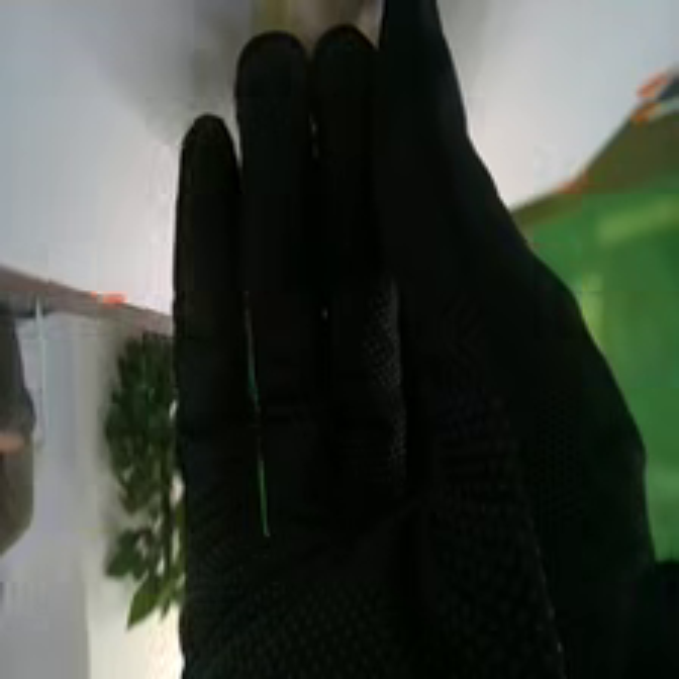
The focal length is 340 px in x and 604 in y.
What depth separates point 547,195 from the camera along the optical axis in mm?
263

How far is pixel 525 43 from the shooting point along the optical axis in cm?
12.9

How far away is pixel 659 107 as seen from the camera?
18.9cm

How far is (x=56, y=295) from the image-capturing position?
0.581 feet

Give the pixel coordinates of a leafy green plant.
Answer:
[140, 462]

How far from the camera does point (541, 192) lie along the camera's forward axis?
0.840 ft

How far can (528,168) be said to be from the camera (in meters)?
0.216

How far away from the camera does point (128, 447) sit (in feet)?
8.228

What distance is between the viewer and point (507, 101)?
156mm
